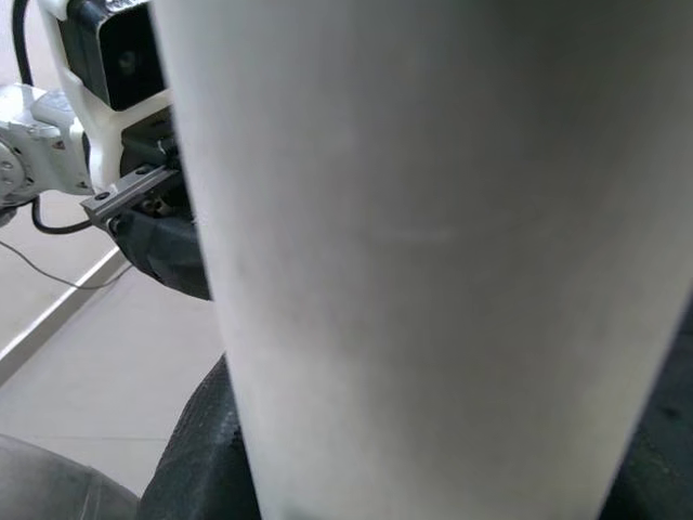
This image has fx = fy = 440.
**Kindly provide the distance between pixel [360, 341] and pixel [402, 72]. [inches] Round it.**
They're about 1 inch apart.

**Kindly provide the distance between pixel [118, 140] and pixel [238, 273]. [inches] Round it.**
They're about 5 inches apart.

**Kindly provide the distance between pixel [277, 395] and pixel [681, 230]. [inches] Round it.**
They're about 2 inches apart.

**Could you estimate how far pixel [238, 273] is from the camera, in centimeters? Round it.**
I'd say 5 centimeters.

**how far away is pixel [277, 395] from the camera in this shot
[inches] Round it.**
About 2 inches from the camera.

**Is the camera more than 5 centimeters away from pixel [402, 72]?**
no

